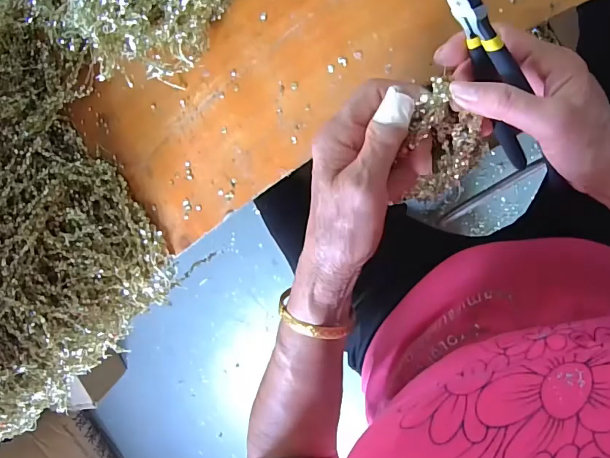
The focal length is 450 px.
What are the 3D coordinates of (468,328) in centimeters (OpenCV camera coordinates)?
(11.6, 7.2, 30.4)

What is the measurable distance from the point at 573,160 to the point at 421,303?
7.81 inches

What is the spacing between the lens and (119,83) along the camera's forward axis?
0.385m

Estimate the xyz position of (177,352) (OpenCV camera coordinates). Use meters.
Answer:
(-0.395, 0.353, 1.278)

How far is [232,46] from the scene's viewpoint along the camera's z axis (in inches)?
13.38

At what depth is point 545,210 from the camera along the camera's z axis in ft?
1.452

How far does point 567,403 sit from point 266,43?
12.38 inches

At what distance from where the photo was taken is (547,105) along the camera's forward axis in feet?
0.635

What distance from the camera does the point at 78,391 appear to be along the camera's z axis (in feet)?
4.032

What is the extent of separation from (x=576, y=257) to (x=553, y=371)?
0.162 m

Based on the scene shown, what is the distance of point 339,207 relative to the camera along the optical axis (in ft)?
0.798

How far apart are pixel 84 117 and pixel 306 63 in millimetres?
239

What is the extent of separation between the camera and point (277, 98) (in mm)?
342

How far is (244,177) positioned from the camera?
37.2 centimetres

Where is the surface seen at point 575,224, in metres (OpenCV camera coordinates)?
(0.293, -0.008, 0.430)

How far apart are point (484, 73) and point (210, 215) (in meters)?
0.254

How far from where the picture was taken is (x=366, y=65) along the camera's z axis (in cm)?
31.2
